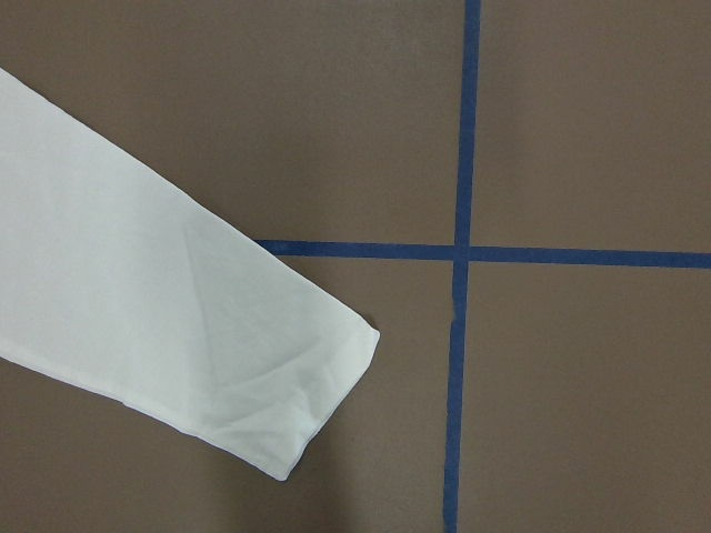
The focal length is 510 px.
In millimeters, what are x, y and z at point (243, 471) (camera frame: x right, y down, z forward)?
(-78, 142, 354)

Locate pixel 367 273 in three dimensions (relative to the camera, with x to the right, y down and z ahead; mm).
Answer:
(7, 6, 343)

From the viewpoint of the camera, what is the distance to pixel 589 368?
0.34m

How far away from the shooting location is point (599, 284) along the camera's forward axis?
337mm

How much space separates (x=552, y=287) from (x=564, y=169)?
77mm

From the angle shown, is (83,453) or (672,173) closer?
(672,173)

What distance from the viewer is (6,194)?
349 mm

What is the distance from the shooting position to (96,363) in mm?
351

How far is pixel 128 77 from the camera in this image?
34.2cm

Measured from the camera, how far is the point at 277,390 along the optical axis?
0.35 m

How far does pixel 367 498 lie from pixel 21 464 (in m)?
0.24

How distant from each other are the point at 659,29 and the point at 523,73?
9.0 cm

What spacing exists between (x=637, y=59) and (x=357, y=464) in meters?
0.32

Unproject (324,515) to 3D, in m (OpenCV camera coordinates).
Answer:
(-0.022, 0.172, 0.352)

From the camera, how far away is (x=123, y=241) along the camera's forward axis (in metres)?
0.35

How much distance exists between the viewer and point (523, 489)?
1.134 feet

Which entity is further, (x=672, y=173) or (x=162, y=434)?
(x=162, y=434)

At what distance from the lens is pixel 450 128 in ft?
1.10

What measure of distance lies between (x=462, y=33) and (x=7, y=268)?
13.55 inches

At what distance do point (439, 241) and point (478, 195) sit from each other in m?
0.04
